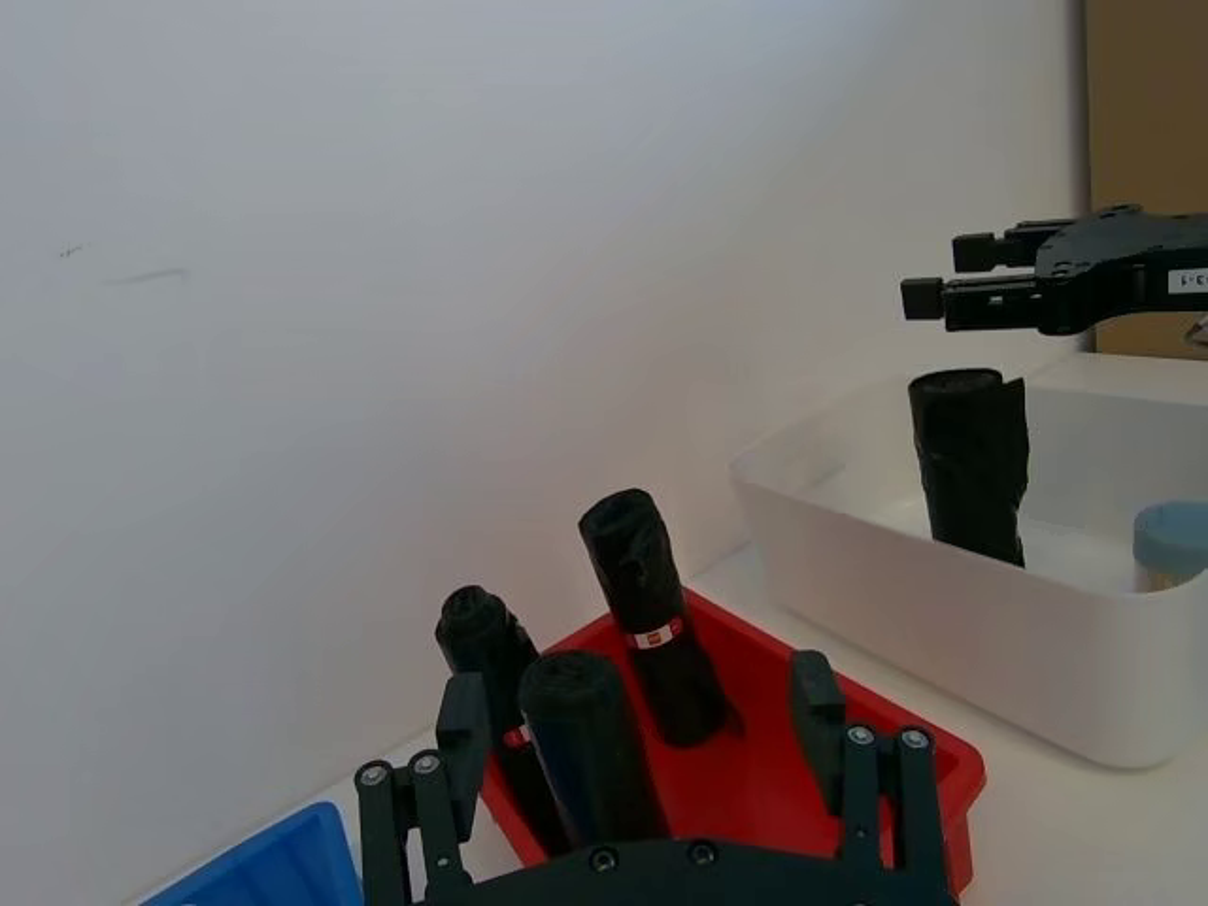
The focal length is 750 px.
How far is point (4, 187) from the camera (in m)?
0.376
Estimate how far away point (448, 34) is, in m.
0.464
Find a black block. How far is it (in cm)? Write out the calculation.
Location: (587, 744)
Opposite edges: (543, 766), (639, 733)
Size in pixels = √((639 - 543)² + (766 - 733)²) = 102 px
True size ≈ 3.8 cm
Depth = focal length × true size / size in pixels = 750 × 3.8 / 102 = 27.9 cm
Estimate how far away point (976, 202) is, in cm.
71.1
